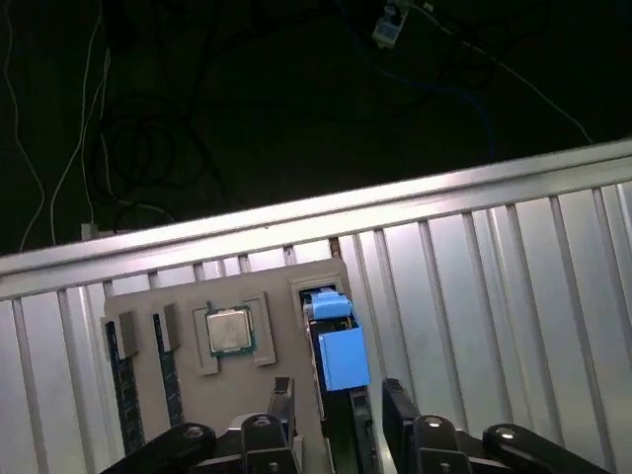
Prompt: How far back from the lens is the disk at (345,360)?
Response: around 17.9cm

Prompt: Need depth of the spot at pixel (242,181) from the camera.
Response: around 118.5cm

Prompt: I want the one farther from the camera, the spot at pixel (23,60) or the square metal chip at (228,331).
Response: the spot at pixel (23,60)

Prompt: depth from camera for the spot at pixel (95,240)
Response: around 33.8cm

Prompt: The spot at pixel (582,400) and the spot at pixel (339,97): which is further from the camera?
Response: the spot at pixel (339,97)

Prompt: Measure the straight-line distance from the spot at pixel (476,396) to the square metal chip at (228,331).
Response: around 22.0cm

